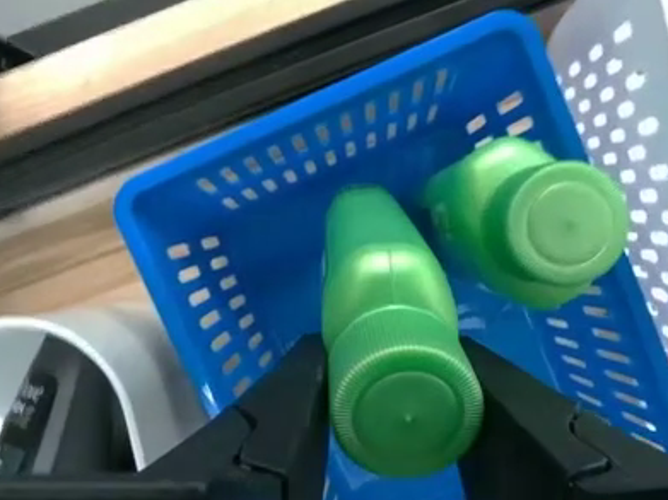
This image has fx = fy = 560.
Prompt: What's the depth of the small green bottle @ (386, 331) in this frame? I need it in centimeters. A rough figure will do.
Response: 8 centimeters.

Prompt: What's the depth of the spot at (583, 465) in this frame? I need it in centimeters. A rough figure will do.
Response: 6 centimeters.

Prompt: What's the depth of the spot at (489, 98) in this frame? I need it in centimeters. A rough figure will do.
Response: 17 centimeters.

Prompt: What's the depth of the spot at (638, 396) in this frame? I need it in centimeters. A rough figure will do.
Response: 15 centimeters.

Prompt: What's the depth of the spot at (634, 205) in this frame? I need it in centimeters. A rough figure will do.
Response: 15 centimeters.

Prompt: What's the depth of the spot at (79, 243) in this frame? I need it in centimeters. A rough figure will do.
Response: 20 centimeters.

